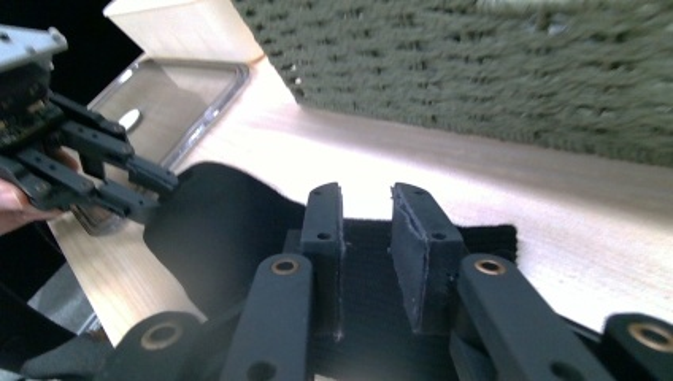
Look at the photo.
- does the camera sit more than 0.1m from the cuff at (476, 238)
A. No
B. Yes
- B
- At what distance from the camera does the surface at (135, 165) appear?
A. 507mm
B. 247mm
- B
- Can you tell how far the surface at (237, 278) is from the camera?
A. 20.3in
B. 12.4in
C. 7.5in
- C
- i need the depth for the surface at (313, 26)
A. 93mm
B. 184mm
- B
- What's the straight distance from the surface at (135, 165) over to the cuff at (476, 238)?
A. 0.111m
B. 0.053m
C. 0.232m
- C
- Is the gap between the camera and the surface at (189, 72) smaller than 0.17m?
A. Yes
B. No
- B
